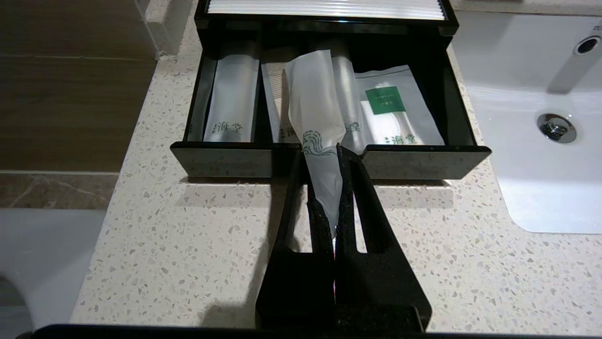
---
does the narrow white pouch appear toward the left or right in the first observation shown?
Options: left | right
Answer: right
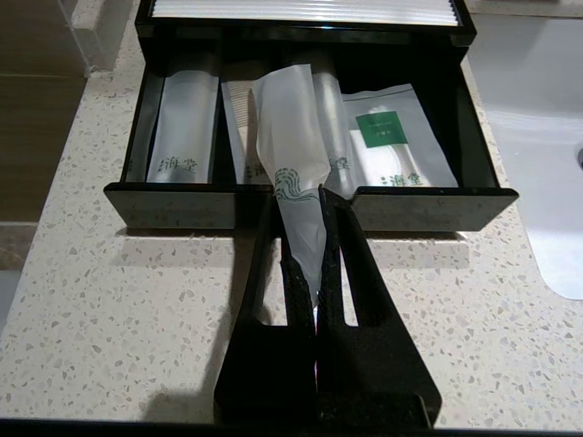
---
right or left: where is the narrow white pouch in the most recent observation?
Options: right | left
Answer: right
